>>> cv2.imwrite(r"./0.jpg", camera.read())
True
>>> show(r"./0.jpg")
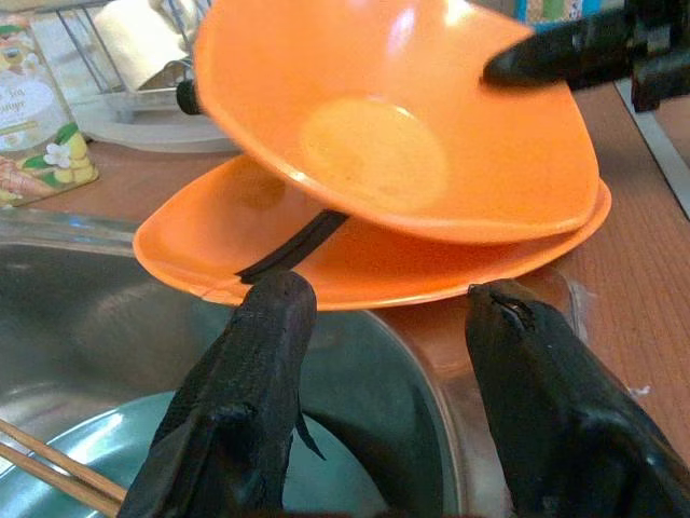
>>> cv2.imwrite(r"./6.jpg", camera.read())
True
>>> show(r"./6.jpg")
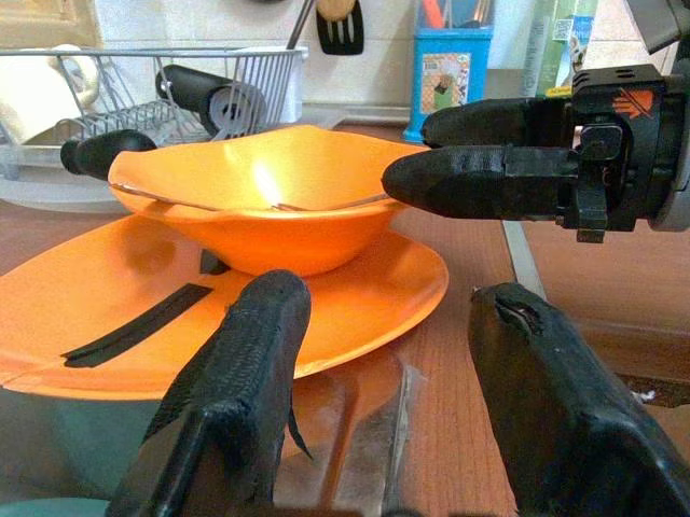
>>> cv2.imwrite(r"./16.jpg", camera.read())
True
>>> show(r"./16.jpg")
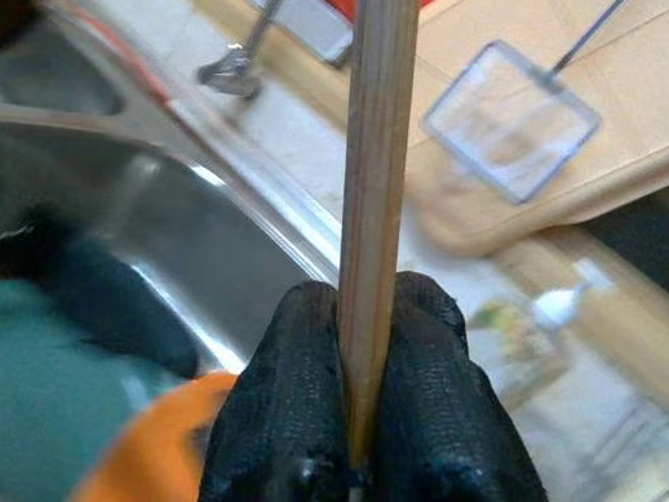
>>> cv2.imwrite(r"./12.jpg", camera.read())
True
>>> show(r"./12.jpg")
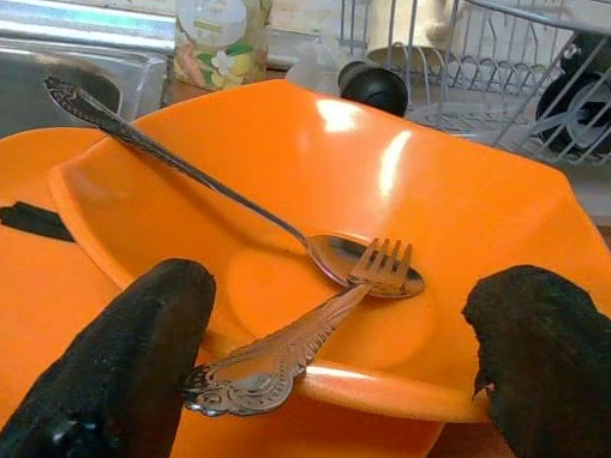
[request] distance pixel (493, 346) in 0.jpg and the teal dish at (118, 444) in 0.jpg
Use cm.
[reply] 27.7
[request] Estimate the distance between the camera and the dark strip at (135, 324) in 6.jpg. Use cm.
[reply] 20.9
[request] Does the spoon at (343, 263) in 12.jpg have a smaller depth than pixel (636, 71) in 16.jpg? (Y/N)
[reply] Y
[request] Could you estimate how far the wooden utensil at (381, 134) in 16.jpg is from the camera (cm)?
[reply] 6.8
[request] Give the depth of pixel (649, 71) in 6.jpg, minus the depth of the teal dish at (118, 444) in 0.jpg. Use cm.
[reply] -11.7
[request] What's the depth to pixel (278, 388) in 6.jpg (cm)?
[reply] 7.2
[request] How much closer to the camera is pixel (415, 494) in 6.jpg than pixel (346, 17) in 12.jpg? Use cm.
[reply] 38.5
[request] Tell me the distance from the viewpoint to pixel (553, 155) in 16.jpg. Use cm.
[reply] 49.0
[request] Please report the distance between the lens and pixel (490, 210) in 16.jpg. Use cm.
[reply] 54.2
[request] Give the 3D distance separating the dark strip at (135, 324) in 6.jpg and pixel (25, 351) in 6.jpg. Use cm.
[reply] 4.3
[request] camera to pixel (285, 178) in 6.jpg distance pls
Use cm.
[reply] 33.2
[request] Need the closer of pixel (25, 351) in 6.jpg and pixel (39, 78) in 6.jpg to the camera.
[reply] pixel (25, 351) in 6.jpg
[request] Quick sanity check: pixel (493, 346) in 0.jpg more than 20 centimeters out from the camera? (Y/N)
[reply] N
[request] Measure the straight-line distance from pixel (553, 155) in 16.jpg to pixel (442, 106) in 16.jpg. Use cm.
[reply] 11.5
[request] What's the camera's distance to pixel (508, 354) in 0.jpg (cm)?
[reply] 7.8
